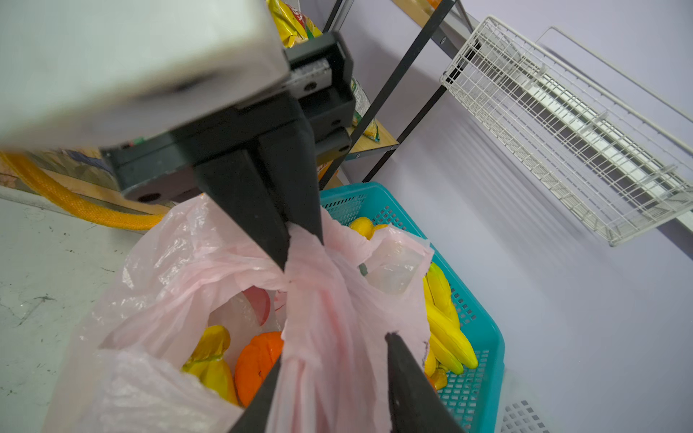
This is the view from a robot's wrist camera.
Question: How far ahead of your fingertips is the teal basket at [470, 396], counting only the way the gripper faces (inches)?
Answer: 4.9 inches.

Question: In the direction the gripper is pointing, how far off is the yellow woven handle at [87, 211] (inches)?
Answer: 5.9 inches.

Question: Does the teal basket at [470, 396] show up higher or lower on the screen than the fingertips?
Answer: Lower.

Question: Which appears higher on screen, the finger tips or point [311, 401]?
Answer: The finger tips.

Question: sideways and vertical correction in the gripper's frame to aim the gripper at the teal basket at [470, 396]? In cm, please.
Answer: Right 17.7 centimetres; down 27.2 centimetres.

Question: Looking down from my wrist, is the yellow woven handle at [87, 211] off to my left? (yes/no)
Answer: Yes.

